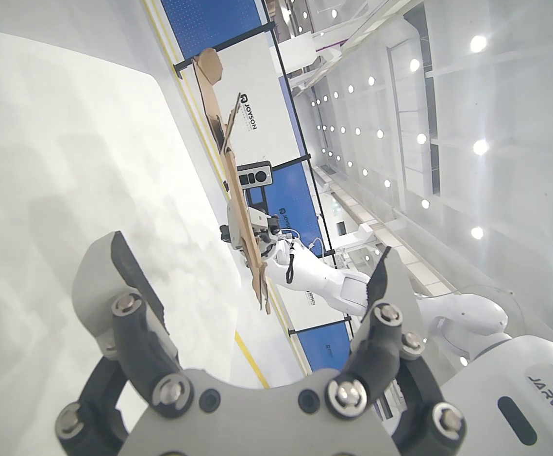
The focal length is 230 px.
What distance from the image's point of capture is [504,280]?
13.753 ft

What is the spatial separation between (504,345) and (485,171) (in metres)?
4.942

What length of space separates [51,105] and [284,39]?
19.685 feet

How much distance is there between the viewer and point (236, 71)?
100.96 inches

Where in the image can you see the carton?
[235, 196]

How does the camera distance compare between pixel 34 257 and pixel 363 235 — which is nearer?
pixel 34 257

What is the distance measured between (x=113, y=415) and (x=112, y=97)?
0.423 meters

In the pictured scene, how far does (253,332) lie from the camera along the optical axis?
2460 millimetres

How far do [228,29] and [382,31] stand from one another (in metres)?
4.372

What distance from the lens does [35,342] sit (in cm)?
14.9

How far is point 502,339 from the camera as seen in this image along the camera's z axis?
0.441 meters

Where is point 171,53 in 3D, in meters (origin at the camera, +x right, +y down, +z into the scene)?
(-1.162, -1.944, 2.489)

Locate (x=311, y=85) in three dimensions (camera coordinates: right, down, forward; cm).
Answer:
(102.6, -419.4, 693.5)

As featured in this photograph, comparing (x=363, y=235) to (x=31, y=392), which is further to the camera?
(x=363, y=235)

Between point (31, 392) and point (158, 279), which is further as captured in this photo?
point (158, 279)

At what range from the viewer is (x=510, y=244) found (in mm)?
3940

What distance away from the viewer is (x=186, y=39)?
7.967 feet

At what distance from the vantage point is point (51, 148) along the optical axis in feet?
0.690
